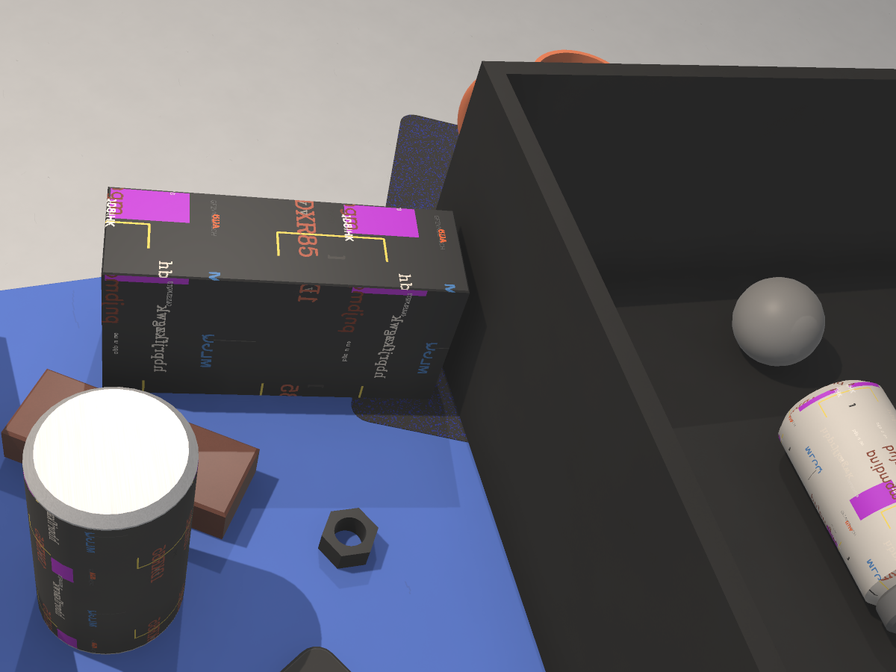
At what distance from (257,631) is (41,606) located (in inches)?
3.87

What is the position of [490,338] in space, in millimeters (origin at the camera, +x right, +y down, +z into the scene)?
(22, 1, 577)

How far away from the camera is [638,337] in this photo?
698 millimetres

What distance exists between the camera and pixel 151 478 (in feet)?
1.380

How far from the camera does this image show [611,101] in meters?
0.596

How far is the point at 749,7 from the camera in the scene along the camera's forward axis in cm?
228.5

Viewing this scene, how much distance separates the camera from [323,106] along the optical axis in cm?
176.0

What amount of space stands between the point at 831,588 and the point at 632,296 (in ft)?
0.726

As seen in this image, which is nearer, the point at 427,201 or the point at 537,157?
the point at 537,157

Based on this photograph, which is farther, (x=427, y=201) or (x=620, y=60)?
(x=620, y=60)

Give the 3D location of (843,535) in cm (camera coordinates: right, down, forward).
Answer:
(21.6, 10.9, 59.6)

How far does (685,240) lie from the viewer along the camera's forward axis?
0.716m

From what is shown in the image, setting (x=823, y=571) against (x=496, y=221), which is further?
(x=823, y=571)

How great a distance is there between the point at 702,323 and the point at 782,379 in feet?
0.204

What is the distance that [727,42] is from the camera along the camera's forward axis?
2174 mm

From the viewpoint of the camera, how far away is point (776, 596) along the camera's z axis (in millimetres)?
597

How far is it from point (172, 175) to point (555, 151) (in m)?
1.079
